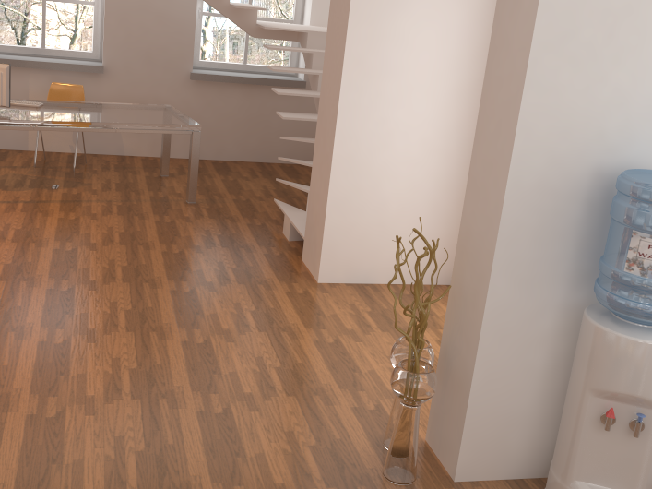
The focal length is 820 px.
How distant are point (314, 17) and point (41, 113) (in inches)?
140

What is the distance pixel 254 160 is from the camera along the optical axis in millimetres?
9630

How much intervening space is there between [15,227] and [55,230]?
1.03 ft

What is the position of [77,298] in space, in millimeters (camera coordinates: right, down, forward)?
(-1590, 346, 5192)

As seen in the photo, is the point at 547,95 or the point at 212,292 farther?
the point at 212,292

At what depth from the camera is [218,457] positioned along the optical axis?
12.1ft

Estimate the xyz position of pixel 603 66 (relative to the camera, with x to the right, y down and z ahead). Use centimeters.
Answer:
(110, -70, 327)

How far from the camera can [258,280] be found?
19.3 feet

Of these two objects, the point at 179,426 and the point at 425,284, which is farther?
the point at 425,284

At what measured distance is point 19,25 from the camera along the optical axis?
10.4 metres

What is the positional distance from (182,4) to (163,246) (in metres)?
3.66

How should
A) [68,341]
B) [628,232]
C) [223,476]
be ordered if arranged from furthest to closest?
[68,341] > [223,476] > [628,232]

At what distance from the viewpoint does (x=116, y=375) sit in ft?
14.1

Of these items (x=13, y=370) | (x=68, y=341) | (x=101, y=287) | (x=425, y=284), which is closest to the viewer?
(x=13, y=370)

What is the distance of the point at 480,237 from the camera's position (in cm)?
353

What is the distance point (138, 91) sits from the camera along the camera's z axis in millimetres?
9033

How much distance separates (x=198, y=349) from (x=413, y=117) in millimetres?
2269

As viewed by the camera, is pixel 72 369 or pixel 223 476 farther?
pixel 72 369

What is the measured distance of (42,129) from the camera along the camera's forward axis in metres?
6.83

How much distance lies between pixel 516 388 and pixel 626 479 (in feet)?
1.82

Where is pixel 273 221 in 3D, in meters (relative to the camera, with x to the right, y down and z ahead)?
(-0.47, -0.20, 7.34)

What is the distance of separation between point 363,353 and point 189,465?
1.58 metres

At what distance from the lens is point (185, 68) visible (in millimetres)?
9084
